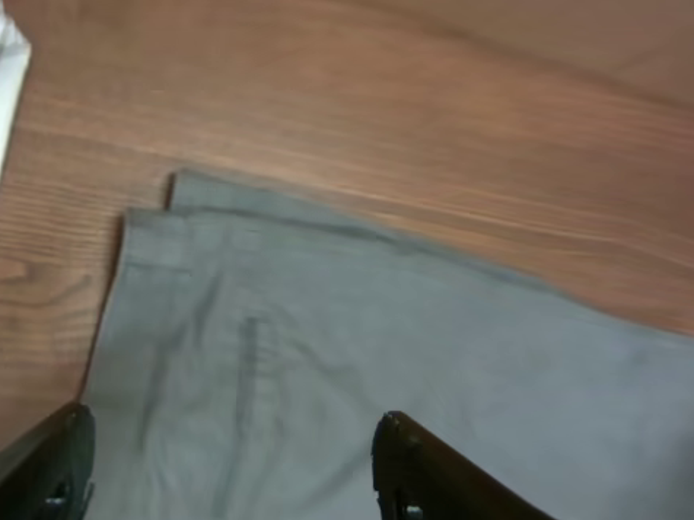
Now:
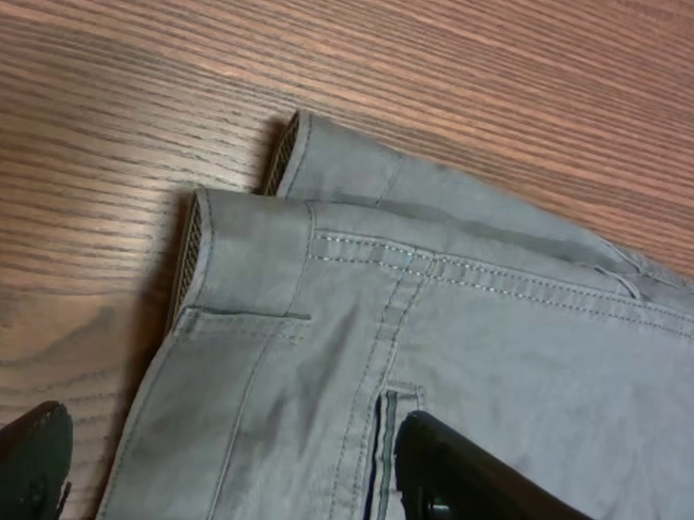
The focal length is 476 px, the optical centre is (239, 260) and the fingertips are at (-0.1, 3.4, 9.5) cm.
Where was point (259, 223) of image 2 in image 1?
[157, 221]
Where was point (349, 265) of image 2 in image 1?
[211, 242]
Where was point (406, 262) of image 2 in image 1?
[245, 239]
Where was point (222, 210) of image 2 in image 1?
[136, 216]
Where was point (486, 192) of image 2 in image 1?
[295, 203]
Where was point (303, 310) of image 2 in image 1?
[188, 266]
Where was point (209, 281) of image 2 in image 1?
[131, 251]
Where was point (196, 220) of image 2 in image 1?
[124, 222]
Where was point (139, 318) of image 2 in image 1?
[105, 280]
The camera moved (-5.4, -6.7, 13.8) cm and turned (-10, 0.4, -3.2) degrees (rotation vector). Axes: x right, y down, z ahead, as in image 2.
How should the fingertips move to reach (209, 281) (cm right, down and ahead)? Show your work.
Same point in image 1: (131, 251)
Lens distortion: small
Corrected for the turn = (131, 251) rotated by (10, -0.4, 3.2) degrees = (128, 160)
Parallax in y = 160 − 281 = -121 px
Pixels from centre = 160 − 260 = -100 px
Depth = (focal length × move down − pixels from centre × move ahead) ÷ parallax = (476 × (-6.7) − (-100) × 13.8) ÷ (-121) = (-3189.2 − (-1380)) ÷ (-121) = -1809.2 ÷ (-121) = 15.0 cm
Right of the camera = (x − centre x) × depth ÷ focal length = (209 − 239) × 15.0 ÷ 476 = -0.9 cm
Down from the camera = (y − centre y) × depth ÷ focal length = (281 − 260) × 15.0 ÷ 476 = 0.7 cm
From the fingertips = (right, down, depth) − fingertips = (-0.9, 0.7, 15.0) − (-0.1, 3.4, 9.5) = (-0.8, -2.7, 5.5) cm
Between the fingers? no
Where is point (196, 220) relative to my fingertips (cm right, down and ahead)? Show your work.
Same point in image 1: (124, 222)
Lens distortion: small
Corrected for the turn = (124, 222) rotated by (10, -0.4, 3.2) degrees = (122, 129)
Parallax in y = 129 − 220 = -91 px
Pixels from centre = 129 − 260 = -131 px
Depth = (focal length × move down − pixels from centre × move ahead) ÷ parallax = (476 × (-6.7) − (-131) × 13.8) ÷ (-91) = (-3189.2 − (-1807.8)) ÷ (-91) = -1381.4 ÷ (-91) = 15.2 cm
Right of the camera = (x − centre x) × depth ÷ focal length = (196 − 239) × 15.2 ÷ 476 = -1.4 cm
Down from the camera = (y − centre y) × depth ÷ focal length = (220 − 260) × 15.2 ÷ 476 = -1.3 cm
From the fingertips = (right, down, depth) − fingertips = (-1.4, -1.3, 15.2) − (-0.1, 3.4, 9.5) = (-1.3, -4.7, 5.7) cm
Between the fingers? no
